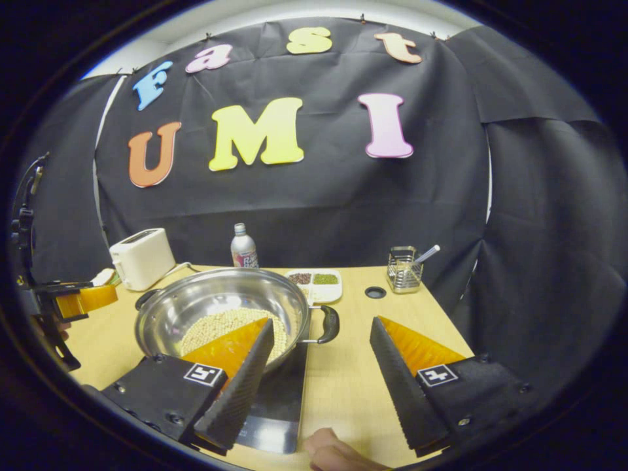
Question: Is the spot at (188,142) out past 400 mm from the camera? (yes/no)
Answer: yes

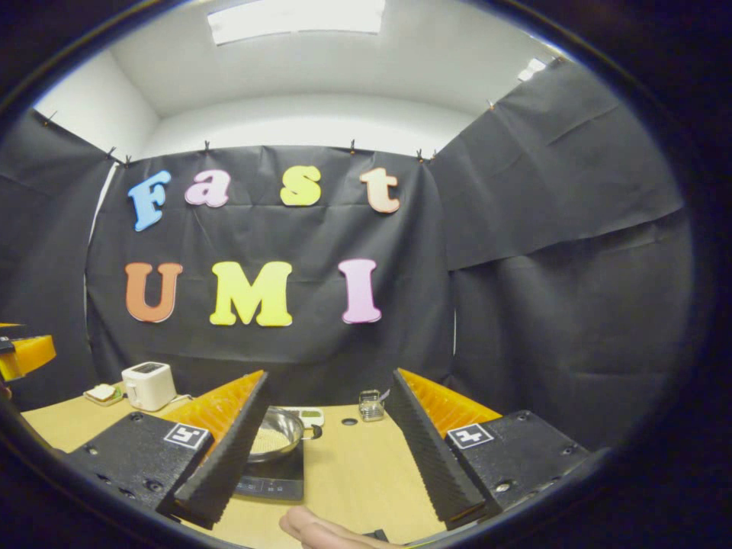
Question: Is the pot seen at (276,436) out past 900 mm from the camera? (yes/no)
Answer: no

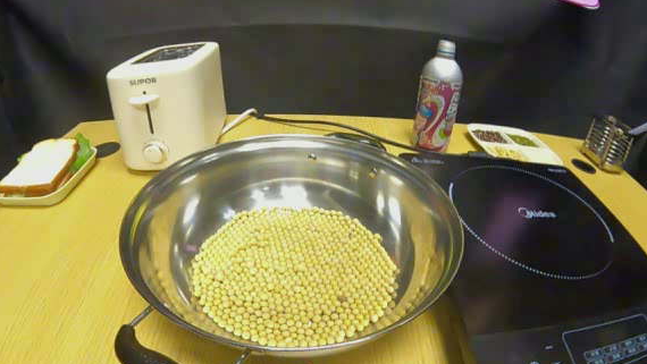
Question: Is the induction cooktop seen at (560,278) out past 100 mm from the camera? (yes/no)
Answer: yes

